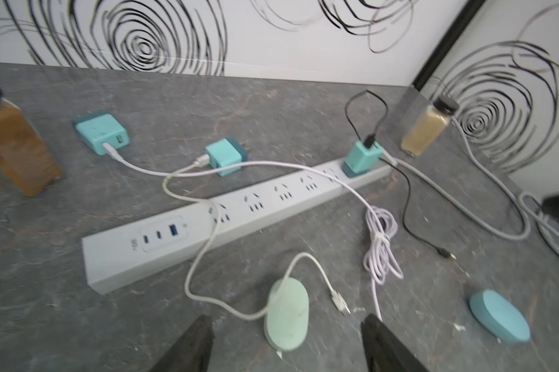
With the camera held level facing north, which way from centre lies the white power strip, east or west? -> West
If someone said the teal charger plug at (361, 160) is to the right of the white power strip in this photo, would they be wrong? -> No
